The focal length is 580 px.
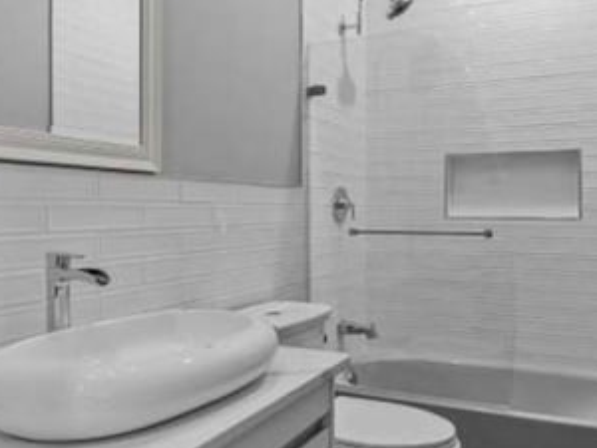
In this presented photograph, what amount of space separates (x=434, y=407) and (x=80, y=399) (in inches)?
67.8

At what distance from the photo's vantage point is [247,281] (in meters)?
2.10

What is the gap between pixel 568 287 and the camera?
2.68m

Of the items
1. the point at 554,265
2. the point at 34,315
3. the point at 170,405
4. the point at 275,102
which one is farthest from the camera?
the point at 554,265

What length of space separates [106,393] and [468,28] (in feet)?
8.43

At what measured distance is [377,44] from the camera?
2535mm

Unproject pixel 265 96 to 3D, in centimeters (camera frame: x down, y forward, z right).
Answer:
(-50, 222, -12)

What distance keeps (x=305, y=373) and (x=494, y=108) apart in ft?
6.53

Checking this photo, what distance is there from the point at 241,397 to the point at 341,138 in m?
1.68

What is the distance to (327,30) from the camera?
8.82 ft

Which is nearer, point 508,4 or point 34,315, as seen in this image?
point 34,315

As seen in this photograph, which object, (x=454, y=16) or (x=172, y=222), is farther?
(x=454, y=16)

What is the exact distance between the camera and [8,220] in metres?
1.26

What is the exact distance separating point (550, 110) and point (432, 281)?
101cm

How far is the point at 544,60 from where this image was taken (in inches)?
105

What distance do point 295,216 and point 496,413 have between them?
1085mm

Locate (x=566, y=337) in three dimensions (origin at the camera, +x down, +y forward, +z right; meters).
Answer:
(0.53, 2.69, 1.27)

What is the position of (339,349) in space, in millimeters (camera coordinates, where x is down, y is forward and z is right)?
(555, 2639, 192)

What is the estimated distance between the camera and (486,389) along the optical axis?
2.61m

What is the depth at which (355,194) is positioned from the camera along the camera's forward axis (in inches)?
107

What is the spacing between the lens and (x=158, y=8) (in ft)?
5.37

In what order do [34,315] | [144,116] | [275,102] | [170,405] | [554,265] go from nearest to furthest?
[170,405], [34,315], [144,116], [275,102], [554,265]
